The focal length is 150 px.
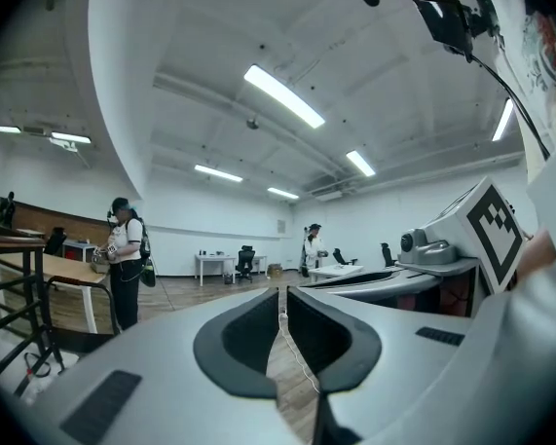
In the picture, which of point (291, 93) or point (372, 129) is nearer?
point (291, 93)

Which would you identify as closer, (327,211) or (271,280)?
(271,280)

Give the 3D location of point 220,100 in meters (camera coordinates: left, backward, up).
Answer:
(1.008, -2.019, 2.095)

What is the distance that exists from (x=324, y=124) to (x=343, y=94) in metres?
0.74

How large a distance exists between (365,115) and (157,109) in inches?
162.14

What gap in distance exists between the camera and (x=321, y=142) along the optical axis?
3192 mm

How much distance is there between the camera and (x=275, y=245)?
241.17 inches

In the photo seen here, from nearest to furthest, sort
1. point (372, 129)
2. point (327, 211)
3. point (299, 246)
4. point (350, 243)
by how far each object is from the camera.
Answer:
point (372, 129) → point (350, 243) → point (327, 211) → point (299, 246)

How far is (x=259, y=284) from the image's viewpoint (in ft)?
13.14

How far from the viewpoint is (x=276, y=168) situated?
4322 mm

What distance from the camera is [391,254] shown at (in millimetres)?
3562

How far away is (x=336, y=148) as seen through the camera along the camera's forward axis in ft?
11.01

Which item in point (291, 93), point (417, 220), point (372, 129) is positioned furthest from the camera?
point (417, 220)

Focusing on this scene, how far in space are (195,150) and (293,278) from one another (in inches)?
187.35

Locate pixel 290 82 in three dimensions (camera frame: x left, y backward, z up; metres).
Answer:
(-0.185, -1.722, 2.137)

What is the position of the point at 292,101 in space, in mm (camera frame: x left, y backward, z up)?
(-171, -1465, 1450)

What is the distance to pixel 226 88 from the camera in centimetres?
181.9

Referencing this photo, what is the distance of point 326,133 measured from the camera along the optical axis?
2903 mm

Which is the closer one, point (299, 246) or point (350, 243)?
point (350, 243)

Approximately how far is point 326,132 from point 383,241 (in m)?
3.38

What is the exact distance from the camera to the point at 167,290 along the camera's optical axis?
8.896ft

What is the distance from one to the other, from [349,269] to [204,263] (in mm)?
4149

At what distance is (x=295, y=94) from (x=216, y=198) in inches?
162.19
